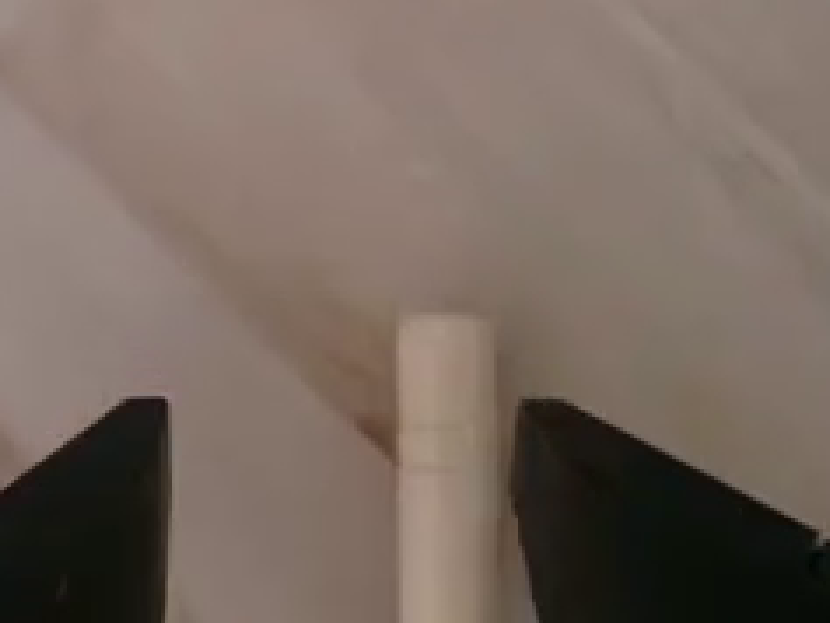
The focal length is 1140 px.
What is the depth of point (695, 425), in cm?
20.9
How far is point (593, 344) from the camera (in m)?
0.210
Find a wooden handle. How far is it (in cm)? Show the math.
Pixel: (443, 351)
Endpoints: (399, 583), (493, 582)
Apparent size = sqrt((493 - 399)^2 + (583 - 582)^2) = 94 px
True size: about 1.6 cm
Depth = focal length * true size / apparent size = 1140 * 1.6 / 94 = 19.4 cm
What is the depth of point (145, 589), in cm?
9.2
